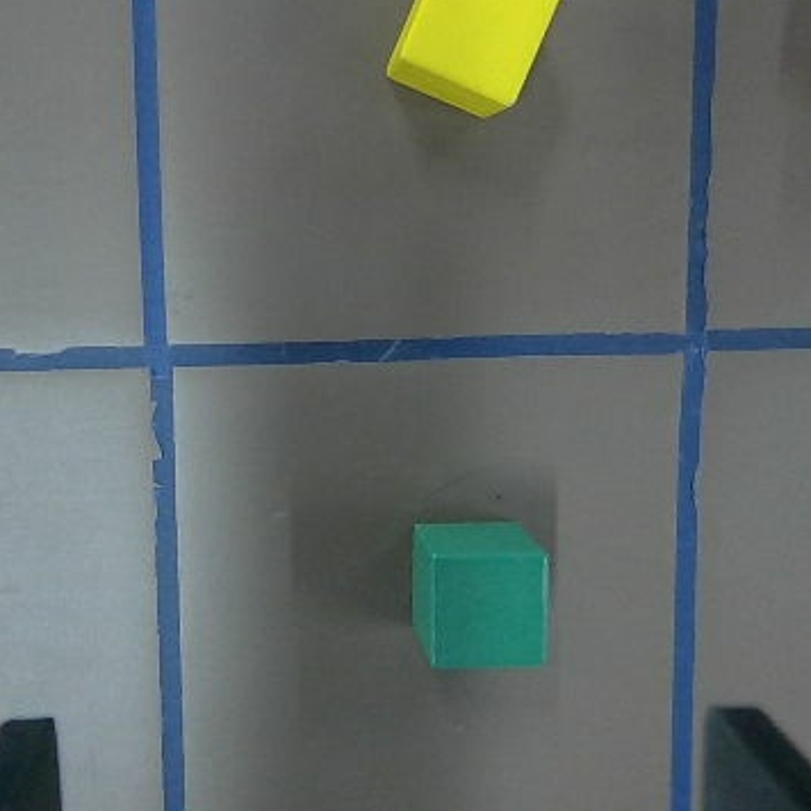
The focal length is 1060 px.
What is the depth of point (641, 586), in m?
0.491
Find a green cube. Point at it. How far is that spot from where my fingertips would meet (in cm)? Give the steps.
Where the fingertips would meet: pixel (372, 736), depth ≈ 16.0 cm
Green cube: pixel (479, 575), depth ≈ 43.5 cm
Ahead = object depth − fingertip depth = 43.5 − 16.0 = 27.5 cm
Right of the fingertips ≈ 6.5 cm
Down from the fingertips ≈ 3.2 cm
Straight-line distance = √(ahead² + right² + down²) = √(27.5² + 6.5² + 3.2²) = 28.4 cm
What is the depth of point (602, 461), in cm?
48.3
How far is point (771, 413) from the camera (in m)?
0.484
